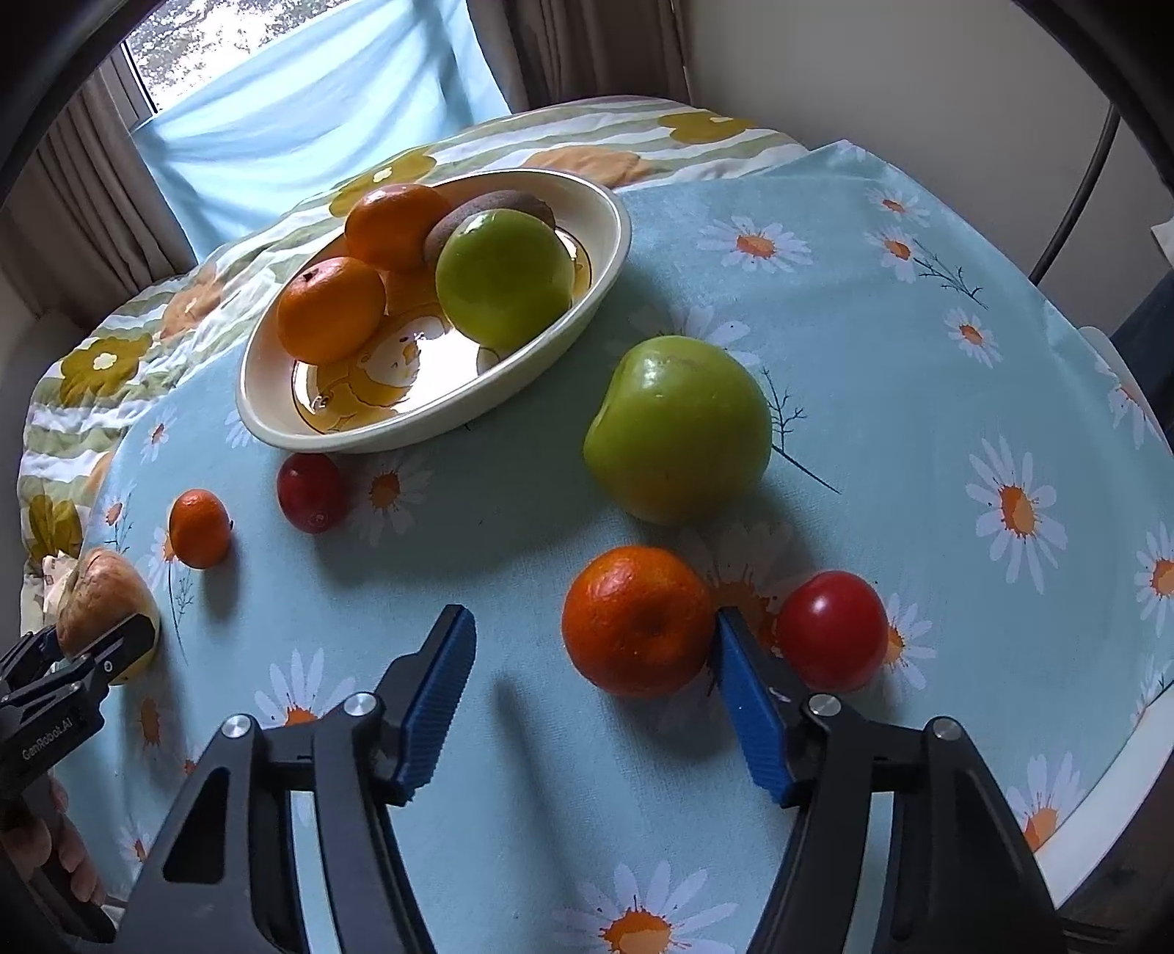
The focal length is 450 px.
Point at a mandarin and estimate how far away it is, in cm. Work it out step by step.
Location: (637, 621)
Endpoints: (561, 615), (714, 628)
Apparent size = sqrt((714 - 561)**2 + (628 - 615)**2) = 154 px
Physical size ~ 3.7 cm
Distance = focal length * physical size / apparent size = 450 * 3.7 / 154 = 10.8 cm
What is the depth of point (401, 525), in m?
0.155
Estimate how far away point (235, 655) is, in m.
0.140
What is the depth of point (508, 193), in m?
0.179
